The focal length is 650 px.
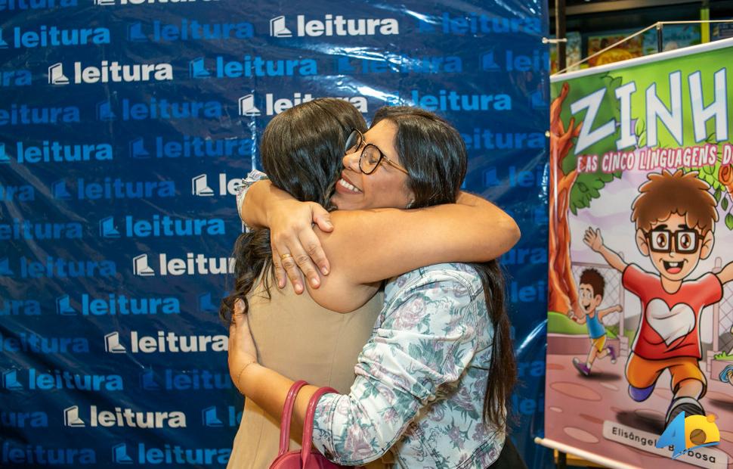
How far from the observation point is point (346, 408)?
1.01 meters

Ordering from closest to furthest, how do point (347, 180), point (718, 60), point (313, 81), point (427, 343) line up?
point (427, 343), point (347, 180), point (718, 60), point (313, 81)

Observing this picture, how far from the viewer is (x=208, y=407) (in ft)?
10.2

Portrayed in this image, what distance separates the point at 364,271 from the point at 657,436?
1.85 meters

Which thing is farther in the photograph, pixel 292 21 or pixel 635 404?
pixel 292 21

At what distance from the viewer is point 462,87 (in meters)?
2.94

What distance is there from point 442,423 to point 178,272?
216 cm

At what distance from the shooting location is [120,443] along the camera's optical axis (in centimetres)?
314

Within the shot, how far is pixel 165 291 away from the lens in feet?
10.1

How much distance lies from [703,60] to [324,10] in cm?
161

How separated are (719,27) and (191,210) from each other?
2.36 metres

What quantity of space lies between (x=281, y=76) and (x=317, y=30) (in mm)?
264

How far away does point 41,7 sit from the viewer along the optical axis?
10.2 feet

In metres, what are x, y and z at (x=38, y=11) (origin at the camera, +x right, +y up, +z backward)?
(-1.58, 1.07, -3.12)

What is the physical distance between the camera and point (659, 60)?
234 centimetres

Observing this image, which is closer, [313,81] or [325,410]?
[325,410]

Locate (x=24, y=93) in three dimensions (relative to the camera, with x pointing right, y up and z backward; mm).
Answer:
(-1661, 685, -3139)

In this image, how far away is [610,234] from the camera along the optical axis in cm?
255

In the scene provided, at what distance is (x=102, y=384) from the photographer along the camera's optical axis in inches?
123

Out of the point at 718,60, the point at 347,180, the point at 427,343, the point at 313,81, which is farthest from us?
the point at 313,81

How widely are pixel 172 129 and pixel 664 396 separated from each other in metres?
2.40

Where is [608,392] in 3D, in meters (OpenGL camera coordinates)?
(0.98, -0.64, -2.60)

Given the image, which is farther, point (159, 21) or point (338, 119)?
point (159, 21)
